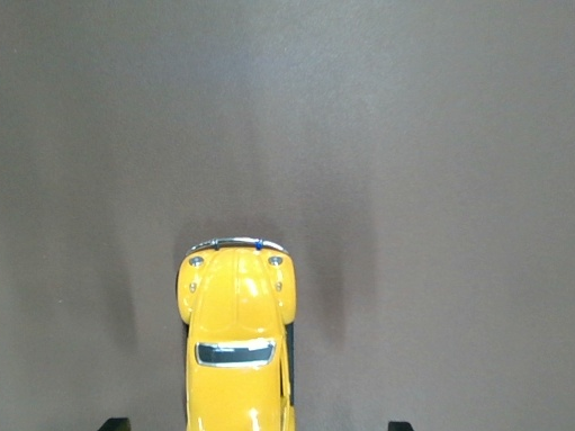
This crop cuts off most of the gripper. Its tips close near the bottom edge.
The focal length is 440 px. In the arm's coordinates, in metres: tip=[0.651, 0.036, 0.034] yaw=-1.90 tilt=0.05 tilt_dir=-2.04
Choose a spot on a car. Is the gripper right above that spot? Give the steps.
Car: pixel (239, 384)
Where the gripper would land: (263, 426)
Error right in the image ~ -0.008 m
Error up in the image ~ 0.017 m
Image right, in the arm's axes = (cos(yaw), sin(yaw)) = (cos(-1.90), sin(-1.90)) = (-0.323, -0.946)
Image up, in the arm's axes = (-sin(yaw), cos(yaw)) = (0.946, -0.323)
Move = error right * image right + error up * image up = -0.008 * (-0.323, -0.946) + 0.017 * (0.946, -0.323) = (0.019, 0.002) m
Goal = tip + move = (0.651, 0.036) + (0.019, 0.002) = (0.670, 0.038) m
Distance to move = sqrt(0.019**2 + 0.002**2) = 0.019 m
Lined up (within 0.02 m)? 0.019 < 0.02, so yes
